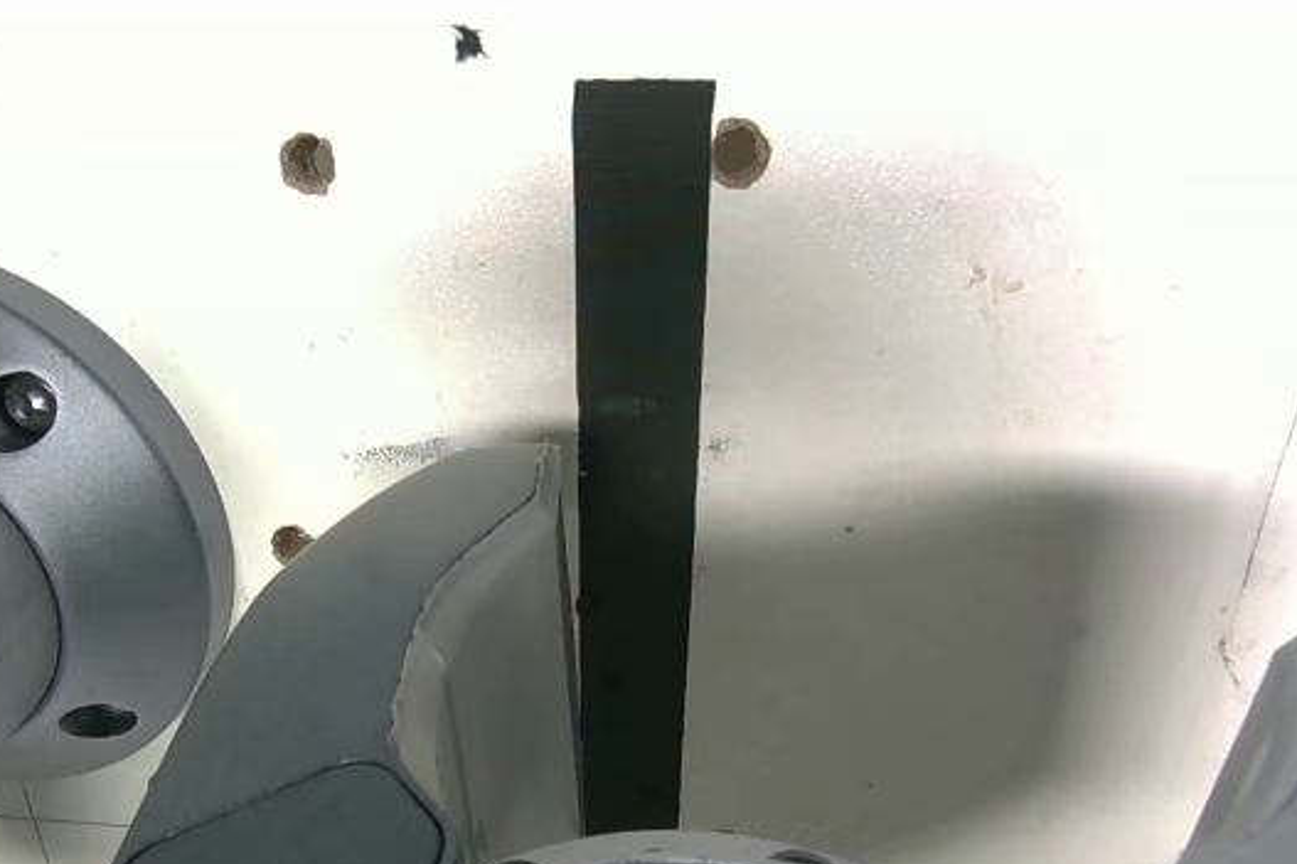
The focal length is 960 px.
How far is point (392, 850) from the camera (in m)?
0.069
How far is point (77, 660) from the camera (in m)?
0.166
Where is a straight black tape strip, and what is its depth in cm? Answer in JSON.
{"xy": [643, 131], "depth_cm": 13.8}
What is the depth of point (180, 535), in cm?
16.6
